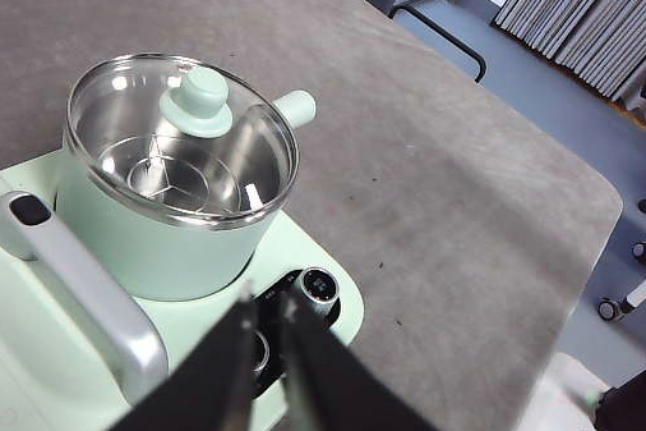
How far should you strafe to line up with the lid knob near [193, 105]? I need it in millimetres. 49 mm to the left.
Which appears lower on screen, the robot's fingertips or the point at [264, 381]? The point at [264, 381].
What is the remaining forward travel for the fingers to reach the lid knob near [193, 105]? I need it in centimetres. 24.8 cm.
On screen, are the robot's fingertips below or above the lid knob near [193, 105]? Below.
